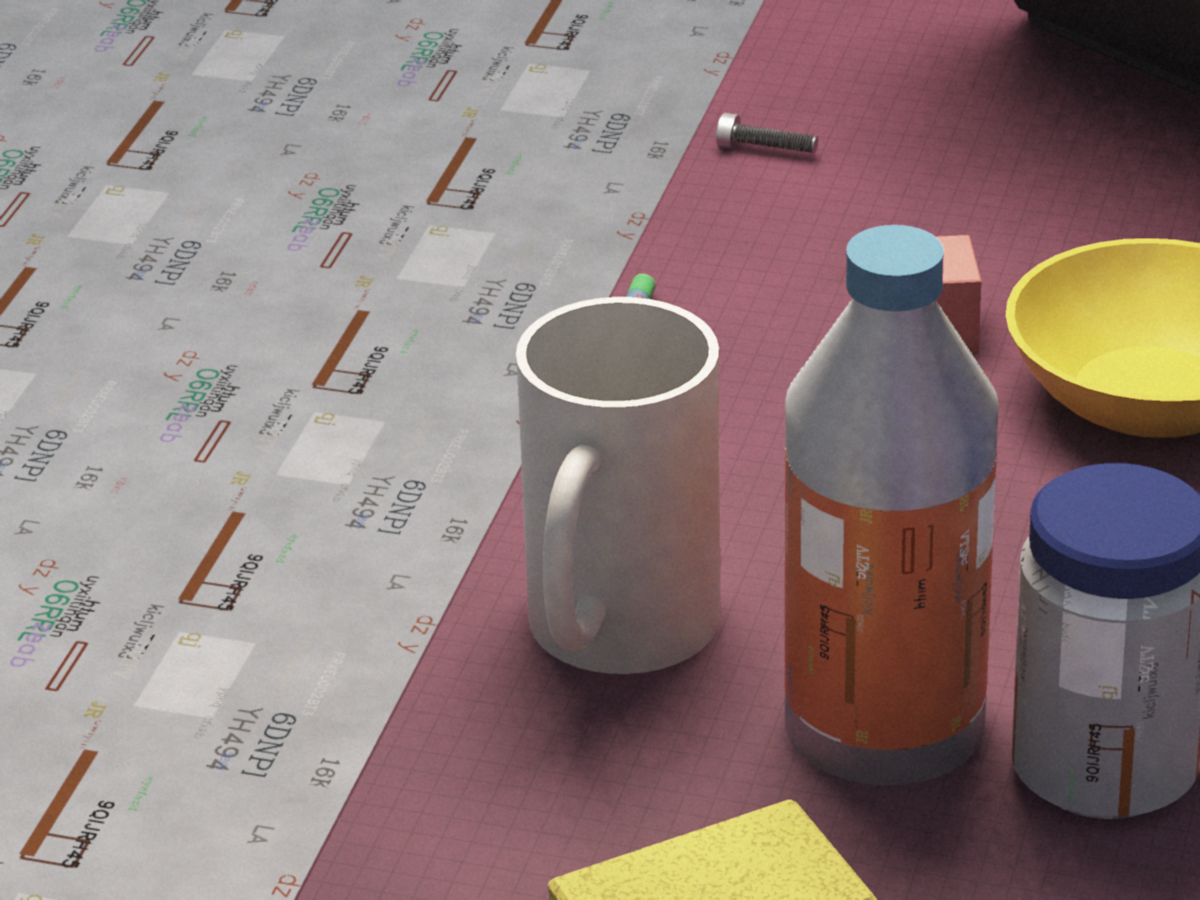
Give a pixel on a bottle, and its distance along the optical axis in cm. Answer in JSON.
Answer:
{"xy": [889, 527], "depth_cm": 116.7}

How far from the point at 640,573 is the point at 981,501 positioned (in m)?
0.134

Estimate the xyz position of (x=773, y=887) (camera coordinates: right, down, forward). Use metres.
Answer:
(0.053, 0.134, 1.138)

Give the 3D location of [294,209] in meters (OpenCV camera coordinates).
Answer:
(-0.237, -0.186, 2.881)

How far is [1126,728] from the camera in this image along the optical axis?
118.0 centimetres

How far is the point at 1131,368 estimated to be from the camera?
1.421 m

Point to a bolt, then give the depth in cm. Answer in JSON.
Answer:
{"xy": [760, 136], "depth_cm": 156.7}

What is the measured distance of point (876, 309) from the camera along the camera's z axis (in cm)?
114.8

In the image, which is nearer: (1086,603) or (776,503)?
(1086,603)

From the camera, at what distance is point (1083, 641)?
3.819 feet

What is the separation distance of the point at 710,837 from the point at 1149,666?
148 millimetres

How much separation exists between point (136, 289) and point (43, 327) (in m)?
0.081

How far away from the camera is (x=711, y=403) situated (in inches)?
48.84

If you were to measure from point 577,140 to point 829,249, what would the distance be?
146.6 centimetres

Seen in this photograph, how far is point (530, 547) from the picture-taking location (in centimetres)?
127.5

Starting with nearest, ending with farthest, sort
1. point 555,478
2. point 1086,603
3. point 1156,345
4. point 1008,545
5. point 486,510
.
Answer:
point 1086,603 → point 555,478 → point 1008,545 → point 1156,345 → point 486,510

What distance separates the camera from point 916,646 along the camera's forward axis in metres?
1.194

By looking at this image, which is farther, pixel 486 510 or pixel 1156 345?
pixel 486 510

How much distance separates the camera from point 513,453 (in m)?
2.596
